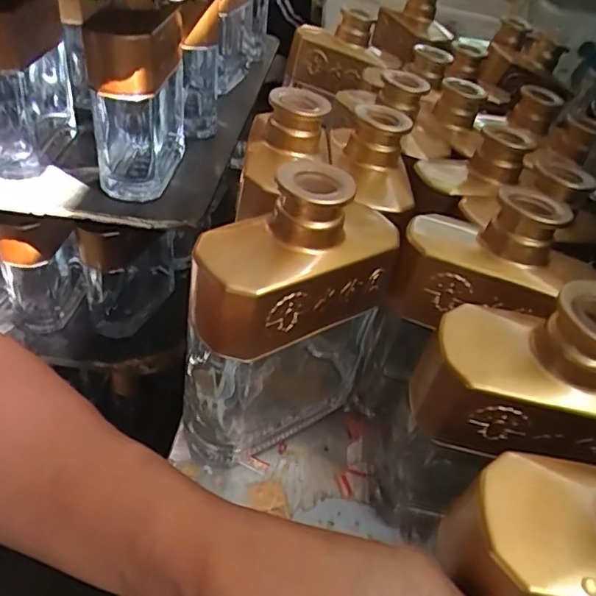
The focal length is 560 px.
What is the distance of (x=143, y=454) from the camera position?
0.237 metres

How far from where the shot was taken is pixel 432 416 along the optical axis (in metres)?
0.255

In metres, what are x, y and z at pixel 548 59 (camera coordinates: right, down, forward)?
(0.260, -0.248, 0.578)

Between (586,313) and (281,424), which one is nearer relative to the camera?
(586,313)

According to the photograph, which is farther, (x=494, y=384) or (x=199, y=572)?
(x=494, y=384)

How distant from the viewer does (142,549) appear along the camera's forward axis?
7.97 inches

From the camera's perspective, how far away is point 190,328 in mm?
281

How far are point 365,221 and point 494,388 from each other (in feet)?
0.403

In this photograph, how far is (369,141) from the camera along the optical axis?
341mm

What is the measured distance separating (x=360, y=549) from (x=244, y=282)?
0.387 ft

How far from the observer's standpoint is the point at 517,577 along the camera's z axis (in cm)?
17.5

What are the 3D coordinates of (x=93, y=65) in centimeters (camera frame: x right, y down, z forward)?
(-15.0, -17.1, 40.9)

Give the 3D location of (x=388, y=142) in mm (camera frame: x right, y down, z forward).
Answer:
(56, -96, 342)

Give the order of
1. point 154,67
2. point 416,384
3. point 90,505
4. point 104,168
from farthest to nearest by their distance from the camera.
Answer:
point 104,168 > point 154,67 > point 416,384 > point 90,505

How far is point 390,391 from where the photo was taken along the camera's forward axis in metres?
0.375

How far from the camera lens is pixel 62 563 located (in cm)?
23.7

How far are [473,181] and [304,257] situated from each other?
18.4 cm

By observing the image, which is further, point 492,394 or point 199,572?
point 492,394

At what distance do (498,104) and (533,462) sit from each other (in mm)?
426

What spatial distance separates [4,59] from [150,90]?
114 millimetres

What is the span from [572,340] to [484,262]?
0.240ft

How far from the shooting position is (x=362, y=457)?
34.8 cm

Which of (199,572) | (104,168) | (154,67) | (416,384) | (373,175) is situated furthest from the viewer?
(104,168)
